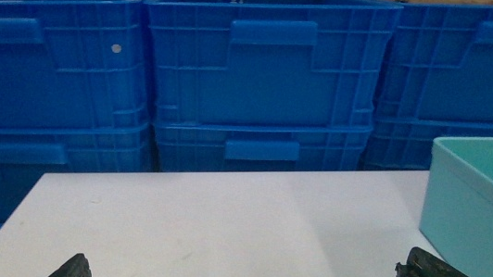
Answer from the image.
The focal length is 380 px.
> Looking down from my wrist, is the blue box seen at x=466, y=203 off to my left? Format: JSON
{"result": false}
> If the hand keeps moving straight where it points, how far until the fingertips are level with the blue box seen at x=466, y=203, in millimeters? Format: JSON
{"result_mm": 195}
